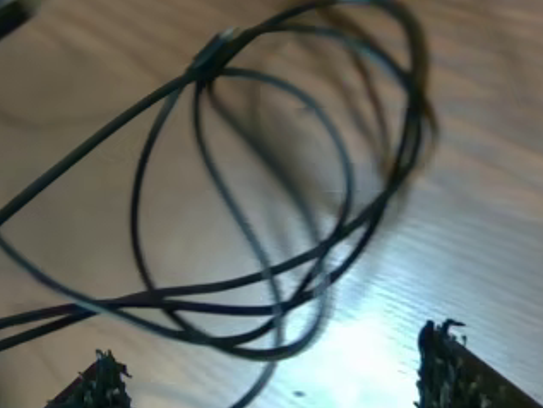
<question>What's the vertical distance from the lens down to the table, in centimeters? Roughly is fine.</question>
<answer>28</answer>
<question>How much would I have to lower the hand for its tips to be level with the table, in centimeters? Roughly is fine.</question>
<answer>20</answer>
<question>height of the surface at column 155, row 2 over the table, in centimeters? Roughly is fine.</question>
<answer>0</answer>
